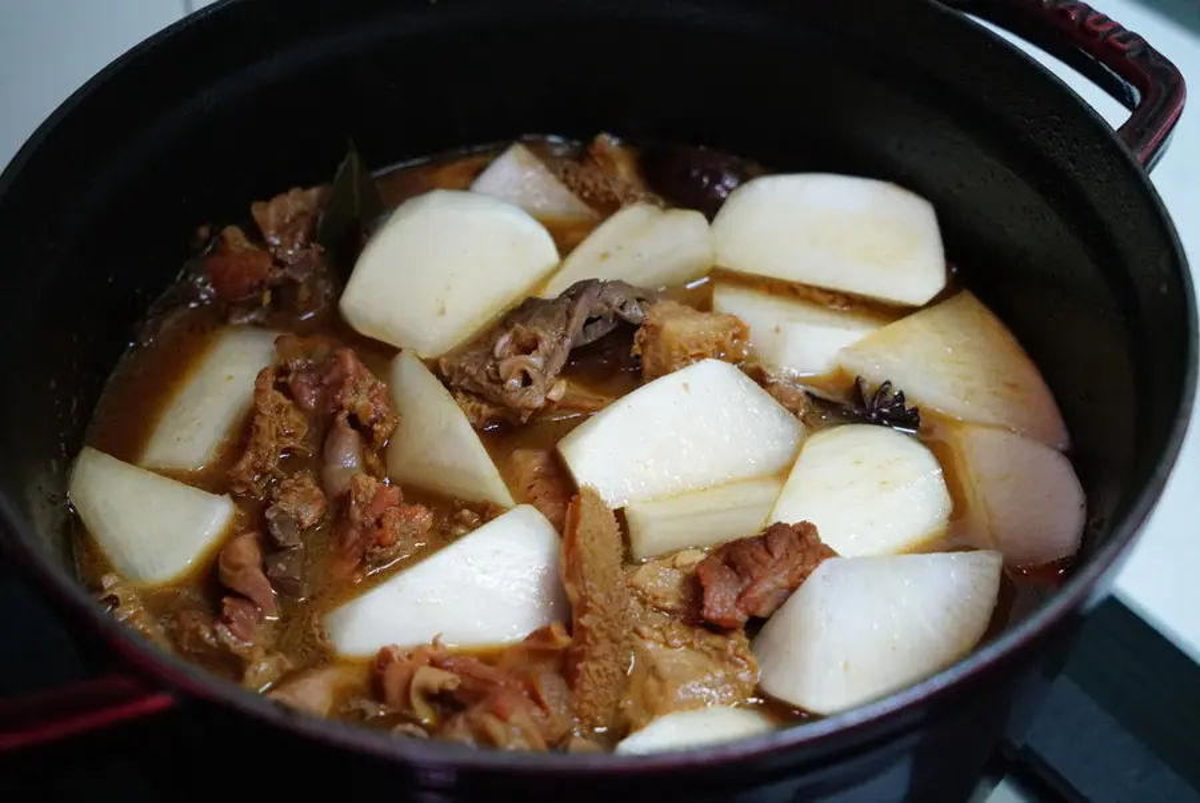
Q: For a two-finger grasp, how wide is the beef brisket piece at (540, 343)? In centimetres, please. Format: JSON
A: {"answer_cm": 2.4}
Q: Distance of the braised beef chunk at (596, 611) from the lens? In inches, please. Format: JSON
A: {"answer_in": 15.4}
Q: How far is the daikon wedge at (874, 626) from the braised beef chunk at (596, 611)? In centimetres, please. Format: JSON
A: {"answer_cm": 6.0}
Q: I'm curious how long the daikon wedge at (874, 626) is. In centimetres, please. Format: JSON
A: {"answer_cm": 5.6}
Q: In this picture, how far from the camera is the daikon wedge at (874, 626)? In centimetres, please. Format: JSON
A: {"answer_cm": 39.2}
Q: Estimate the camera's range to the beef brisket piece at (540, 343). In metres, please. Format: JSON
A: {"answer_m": 0.450}
